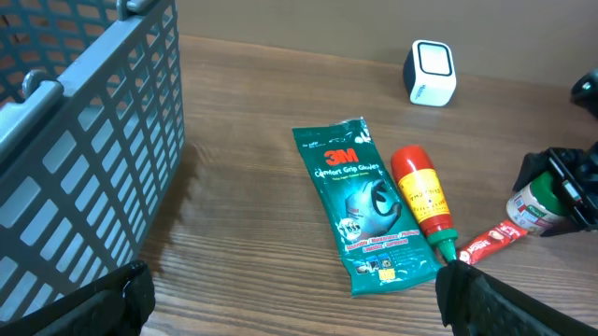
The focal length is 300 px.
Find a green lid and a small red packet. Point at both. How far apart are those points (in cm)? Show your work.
Green lid: pixel (540, 186), depth ~ 42.3 cm
Small red packet: pixel (505, 232), depth ~ 44.3 cm
Difference in the image plane ~ 7.8 cm
Depth difference = 44.3 - 42.3 = 2.0 cm
Straight-line distance = sqrt(difference in the image plane**2 + depth difference**2) = sqrt(7.8**2 + 2.0**2) = 8.1 cm
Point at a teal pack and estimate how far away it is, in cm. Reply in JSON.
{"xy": [389, 259], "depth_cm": 39.1}
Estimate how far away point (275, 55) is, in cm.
69.6
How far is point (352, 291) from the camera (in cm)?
36.7
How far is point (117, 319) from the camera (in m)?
0.08
